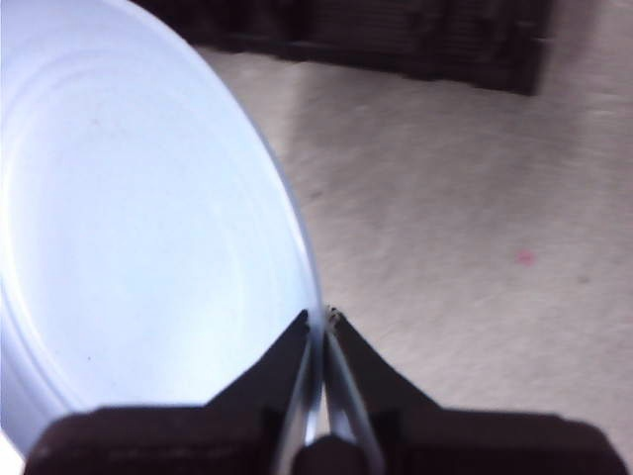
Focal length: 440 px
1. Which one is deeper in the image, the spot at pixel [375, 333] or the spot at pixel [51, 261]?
spot at pixel [375, 333]
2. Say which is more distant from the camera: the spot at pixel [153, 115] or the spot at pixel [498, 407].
spot at pixel [498, 407]
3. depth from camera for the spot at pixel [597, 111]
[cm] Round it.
30
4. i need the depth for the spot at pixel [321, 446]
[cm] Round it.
7
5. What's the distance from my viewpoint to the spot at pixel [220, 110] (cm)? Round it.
15
